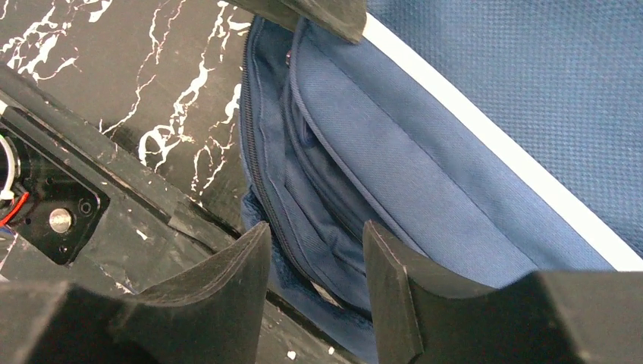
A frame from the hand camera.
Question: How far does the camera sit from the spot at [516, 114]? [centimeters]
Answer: Close to 13.9 centimeters.

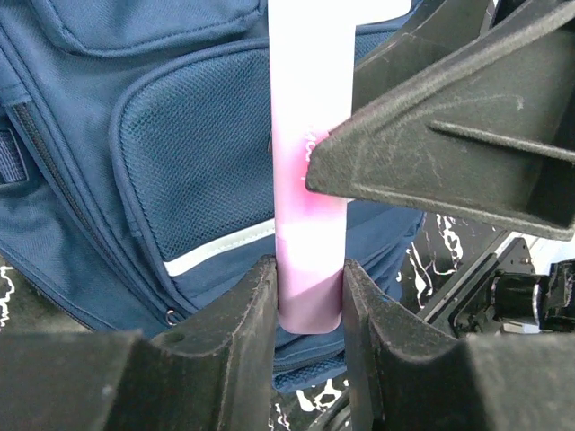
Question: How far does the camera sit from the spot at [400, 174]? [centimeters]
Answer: Close to 10.4 centimeters.

